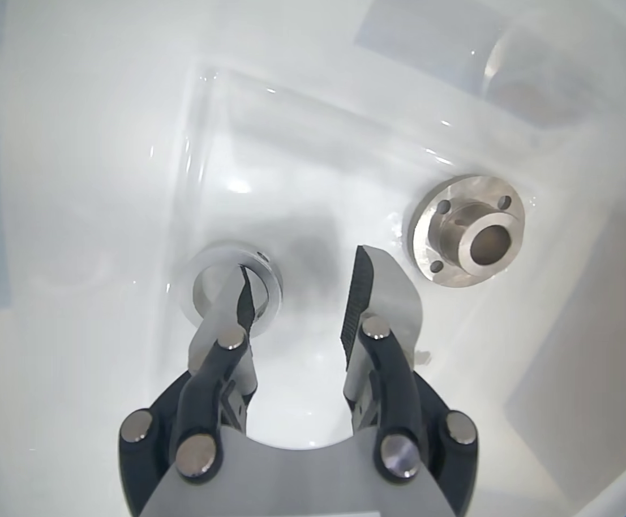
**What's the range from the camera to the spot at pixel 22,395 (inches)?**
I'd estimate 6.7 in.

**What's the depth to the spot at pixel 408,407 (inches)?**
Close to 2.6 in.

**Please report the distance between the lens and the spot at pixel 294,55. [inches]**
Maybe 4.5 in.

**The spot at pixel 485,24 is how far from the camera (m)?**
Close to 0.111 m.

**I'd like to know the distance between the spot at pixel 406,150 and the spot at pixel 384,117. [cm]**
Straight line: 1.9 cm.

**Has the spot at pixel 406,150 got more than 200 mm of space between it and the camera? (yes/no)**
no

